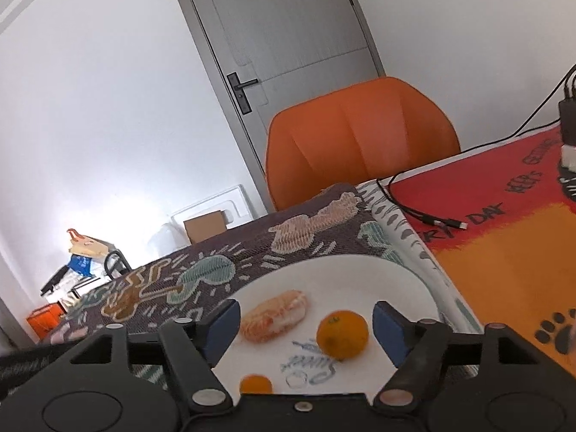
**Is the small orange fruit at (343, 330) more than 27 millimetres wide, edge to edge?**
Yes

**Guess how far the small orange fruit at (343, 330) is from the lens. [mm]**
217 millimetres

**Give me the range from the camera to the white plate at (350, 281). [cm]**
27.5 centimetres

